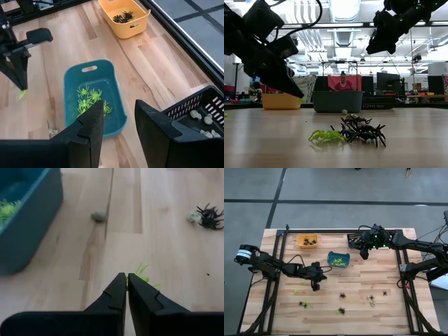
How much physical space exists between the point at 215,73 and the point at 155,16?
244 mm

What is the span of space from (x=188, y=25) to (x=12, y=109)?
181.1 centimetres

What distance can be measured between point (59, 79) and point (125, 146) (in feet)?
0.726

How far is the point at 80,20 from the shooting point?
49.5cm

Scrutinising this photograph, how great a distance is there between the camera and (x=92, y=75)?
34.3cm

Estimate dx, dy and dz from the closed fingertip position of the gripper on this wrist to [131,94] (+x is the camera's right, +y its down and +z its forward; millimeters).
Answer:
(34, 6, 222)

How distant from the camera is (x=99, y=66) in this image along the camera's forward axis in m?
0.325

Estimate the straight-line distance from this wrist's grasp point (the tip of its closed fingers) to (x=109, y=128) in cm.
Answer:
19.5

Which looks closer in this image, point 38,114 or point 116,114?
point 116,114

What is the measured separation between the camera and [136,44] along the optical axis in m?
0.408

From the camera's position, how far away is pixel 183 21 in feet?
5.538

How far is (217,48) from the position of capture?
4.731 feet

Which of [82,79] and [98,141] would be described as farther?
[82,79]

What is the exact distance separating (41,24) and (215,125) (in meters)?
0.559

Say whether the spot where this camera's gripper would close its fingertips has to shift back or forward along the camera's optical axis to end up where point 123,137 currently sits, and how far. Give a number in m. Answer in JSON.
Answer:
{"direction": "forward", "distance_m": 0.176}

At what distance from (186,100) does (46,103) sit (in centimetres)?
28.8

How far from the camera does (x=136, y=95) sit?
329 mm

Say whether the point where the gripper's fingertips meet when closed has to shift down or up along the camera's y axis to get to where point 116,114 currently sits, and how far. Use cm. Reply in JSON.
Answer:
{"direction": "down", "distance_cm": 4.4}

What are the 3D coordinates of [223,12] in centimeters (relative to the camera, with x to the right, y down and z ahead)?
(124.1, -80.4, 170.0)

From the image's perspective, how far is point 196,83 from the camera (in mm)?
328

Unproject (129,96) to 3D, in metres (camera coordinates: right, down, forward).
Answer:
(0.038, 0.027, 0.329)

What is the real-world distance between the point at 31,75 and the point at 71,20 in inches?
9.10

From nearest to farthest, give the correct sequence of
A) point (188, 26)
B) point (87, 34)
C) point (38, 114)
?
point (38, 114), point (87, 34), point (188, 26)

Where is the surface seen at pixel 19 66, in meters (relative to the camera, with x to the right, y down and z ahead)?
(-0.188, -0.036, 0.301)

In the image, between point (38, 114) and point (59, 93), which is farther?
point (59, 93)

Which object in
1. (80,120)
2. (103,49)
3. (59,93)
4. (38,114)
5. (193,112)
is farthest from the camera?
(103,49)

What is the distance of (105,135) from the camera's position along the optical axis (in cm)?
23.4
